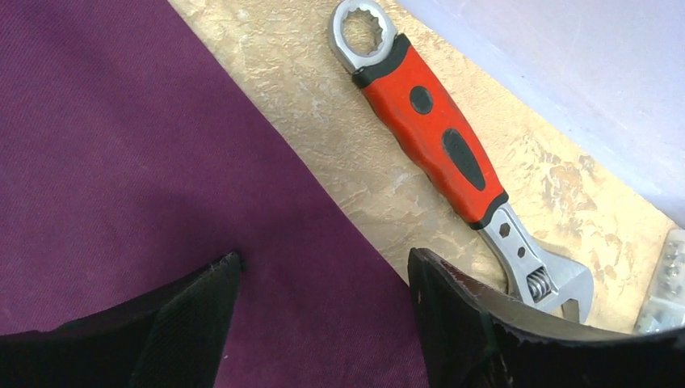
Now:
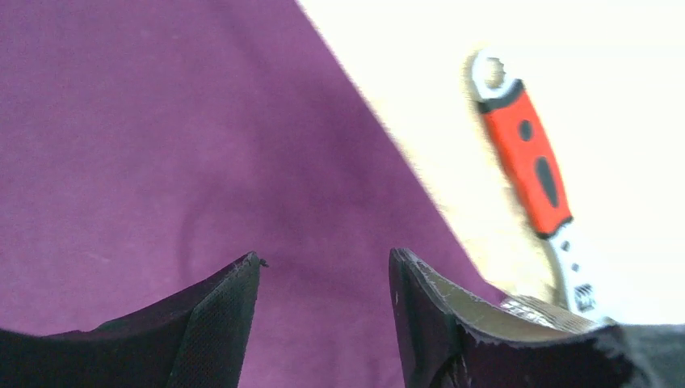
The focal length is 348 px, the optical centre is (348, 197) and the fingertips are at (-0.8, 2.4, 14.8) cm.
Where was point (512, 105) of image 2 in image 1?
[398, 70]
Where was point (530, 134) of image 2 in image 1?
[428, 103]
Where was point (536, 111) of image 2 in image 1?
[433, 73]
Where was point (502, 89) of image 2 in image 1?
[380, 51]
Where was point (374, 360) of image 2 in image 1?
out of view
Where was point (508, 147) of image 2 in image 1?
[403, 125]
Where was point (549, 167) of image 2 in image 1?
[465, 141]
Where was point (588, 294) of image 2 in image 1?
[542, 279]
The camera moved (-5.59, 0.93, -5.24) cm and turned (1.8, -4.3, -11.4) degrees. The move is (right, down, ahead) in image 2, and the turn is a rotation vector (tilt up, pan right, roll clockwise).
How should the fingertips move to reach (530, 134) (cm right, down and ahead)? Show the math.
In image 1: (428, 103)
Lens distortion: small
With the camera's turn undone = (428, 103) rotated by (-1.8, 4.3, 11.4) degrees = (472, 133)
Disparity in x = 472 - 530 = -58 px
Pixels from centre = 472 - 348 = 124 px
Depth = (focal length * move right - pixels from centre * move ahead) / disparity = (348 * (-5.59) - 124 * (-5.24)) / (-58) = (-1945.32 - (-649.76)) / (-58) = -1295.56 / (-58) = 22.3 cm
Right of the camera = (x - centre x) * depth / focal length = (530 - 348) * 22.3 / 348 = 11.7 cm
Down from the camera = (y - centre y) * depth / focal length = (134 - 197) * 22.3 / 348 = -4.0 cm
From the fingertips = (right, down, depth) - fingertips = (11.7, -4.0, 22.3) - (-0.8, 2.4, 14.8) = (12.5, -6.4, 7.5) cm
Is that point where the fingertips would close? no
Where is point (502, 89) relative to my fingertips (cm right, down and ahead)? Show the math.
In image 1: (380, 51)
Lens distortion: small
With the camera's turn undone = (380, 51) rotated by (-1.8, 4.3, 11.4) degrees = (433, 74)
Disparity in x = 433 - 502 = -69 px
Pixels from centre = 433 - 348 = 85 px
Depth = (focal length * move right - pixels from centre * move ahead) / disparity = (348 * (-5.59) - 85 * (-5.24)) / (-69) = (-1945.32 - (-445.4)) / (-69) = -1499.92 / (-69) = 21.7 cm
Right of the camera = (x - centre x) * depth / focal length = (502 - 348) * 21.7 / 348 = 9.6 cm
Down from the camera = (y - centre y) * depth / focal length = (89 - 197) * 21.7 / 348 = -6.7 cm
From the fingertips = (right, down, depth) - fingertips = (9.6, -6.7, 21.7) - (-0.8, 2.4, 14.8) = (10.4, -9.1, 6.9) cm
Is that point where the fingertips would close? no
